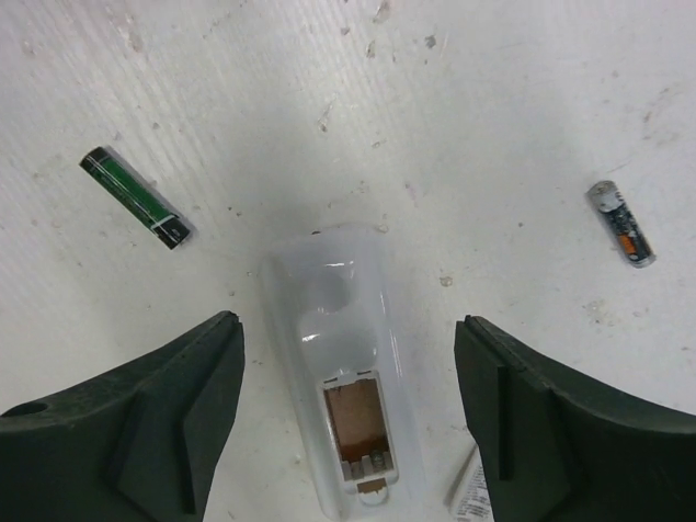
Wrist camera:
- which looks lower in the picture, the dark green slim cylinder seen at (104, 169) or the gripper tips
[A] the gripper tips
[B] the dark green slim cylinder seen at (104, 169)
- A
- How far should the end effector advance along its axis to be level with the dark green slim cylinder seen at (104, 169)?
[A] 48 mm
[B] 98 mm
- A
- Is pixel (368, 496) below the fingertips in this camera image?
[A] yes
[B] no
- A
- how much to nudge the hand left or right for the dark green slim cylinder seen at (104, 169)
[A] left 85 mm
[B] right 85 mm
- A
